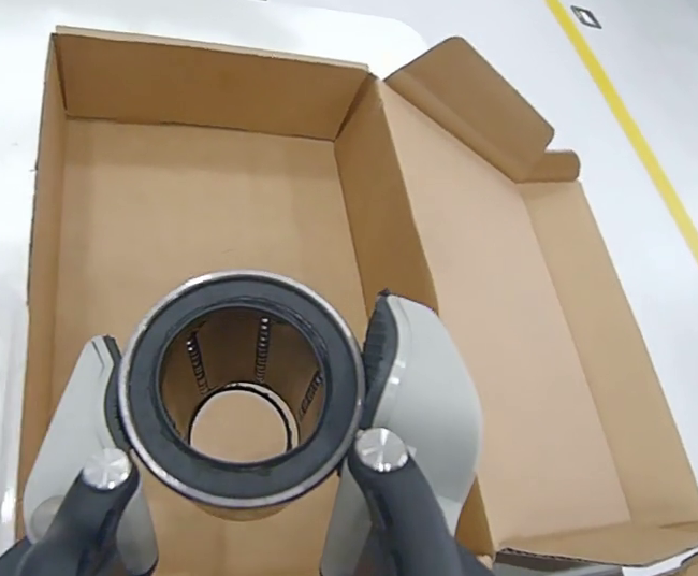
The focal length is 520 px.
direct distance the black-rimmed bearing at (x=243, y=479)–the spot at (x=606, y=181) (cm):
184
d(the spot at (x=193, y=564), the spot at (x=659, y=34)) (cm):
296
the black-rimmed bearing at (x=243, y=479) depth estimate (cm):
10
